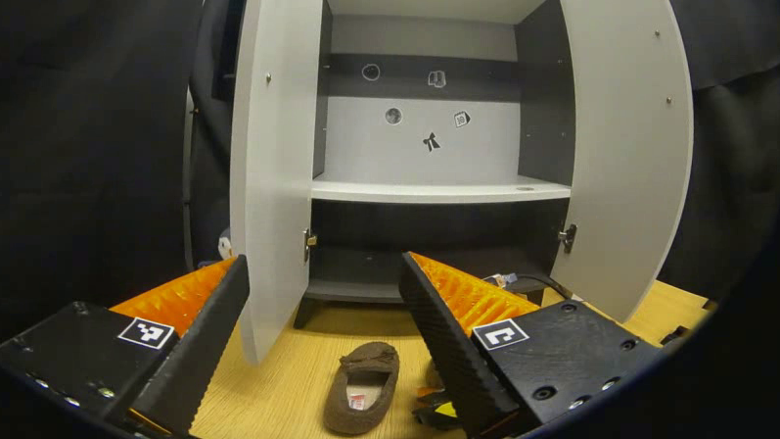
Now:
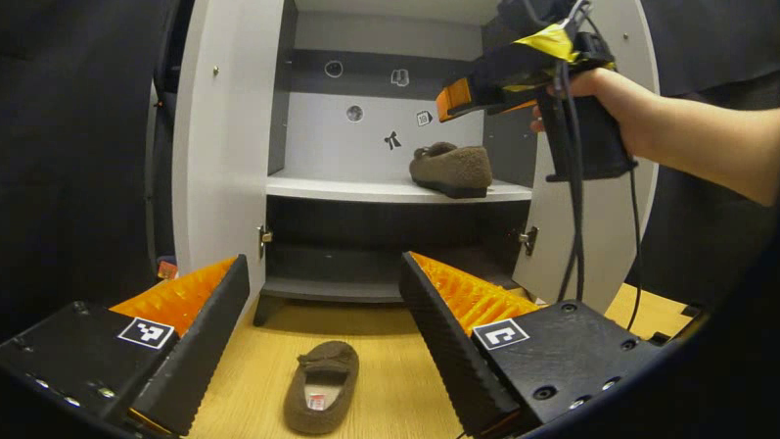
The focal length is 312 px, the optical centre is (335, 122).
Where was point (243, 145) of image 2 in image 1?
[292, 150]
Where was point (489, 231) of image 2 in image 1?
[527, 230]
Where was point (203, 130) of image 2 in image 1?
[259, 137]
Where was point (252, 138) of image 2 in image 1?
[300, 143]
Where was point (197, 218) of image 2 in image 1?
[253, 223]
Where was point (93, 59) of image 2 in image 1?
[128, 67]
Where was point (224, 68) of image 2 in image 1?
[276, 74]
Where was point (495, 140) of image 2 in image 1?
[533, 139]
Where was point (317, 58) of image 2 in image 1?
[354, 62]
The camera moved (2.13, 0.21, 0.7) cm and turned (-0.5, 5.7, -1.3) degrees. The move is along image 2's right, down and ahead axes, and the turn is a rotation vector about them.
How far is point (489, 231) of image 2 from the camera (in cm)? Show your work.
Match in image 1: (527, 230)
Lens distortion: too large to triangulate
Estimated depth ≈ 62.8 cm
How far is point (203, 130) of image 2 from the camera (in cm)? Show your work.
Match in image 1: (259, 137)
Lens distortion: too large to triangulate
Estimated depth ≈ 25.7 cm
